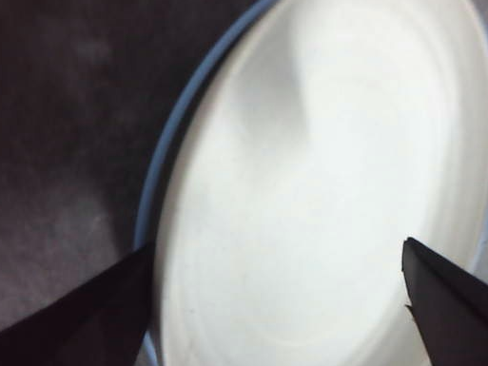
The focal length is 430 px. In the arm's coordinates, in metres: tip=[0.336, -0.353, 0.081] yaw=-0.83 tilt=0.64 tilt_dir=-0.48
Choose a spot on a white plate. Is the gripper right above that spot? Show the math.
White plate: at (334, 176)
Where the gripper would land: (227, 221)
Error right in the image: about 0.056 m
Error up in the image: about 0.008 m
Image right, in the arm's axes = (cos(yaw), sin(yaw)) = (cos(-0.83), sin(-0.83)) = (0.675, -0.738)
Image up, in the arm's axes = (-sin(yaw), cos(yaw)) = (0.738, 0.675)
Move = error right * image right + error up * image up = 0.056 * (0.675, -0.738) + 0.008 * (0.738, 0.675) = (0.044, -0.036) m
Goal = tip + move = (0.336, -0.353) + (0.044, -0.036) = (0.380, -0.389) m
Length of the move = sqrt(0.044^2 + (-0.036)^2) = 0.057 m
Lined up (within 0.02 m)? 0.057 >= 0.02, so no
